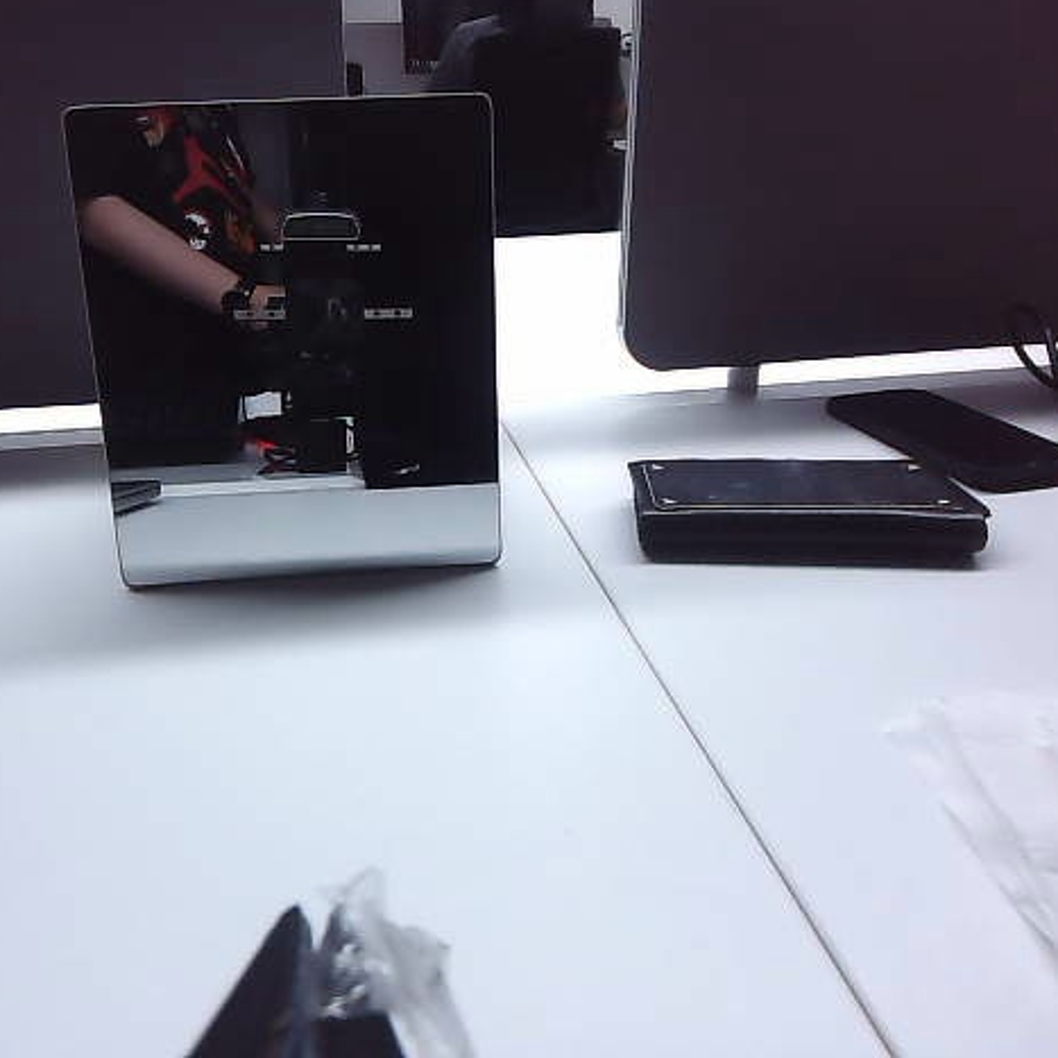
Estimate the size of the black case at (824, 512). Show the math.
Real size ~ 17.6 cm
Edge pixels: (635, 512), (986, 512)
Size in the image = 986 - 635 = 351 px
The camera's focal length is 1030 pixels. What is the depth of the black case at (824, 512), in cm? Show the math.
Depth = focal length * real size / size in the image = 1030 * 17.6 / 351 = 51.6 cm
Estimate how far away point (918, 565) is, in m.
0.53
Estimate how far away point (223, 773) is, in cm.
39.1
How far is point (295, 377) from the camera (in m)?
0.50
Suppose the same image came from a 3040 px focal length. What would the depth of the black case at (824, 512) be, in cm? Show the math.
Depth = focal length * real size / size in the image = 3040 * 17.6 / 351 = 152.4 cm
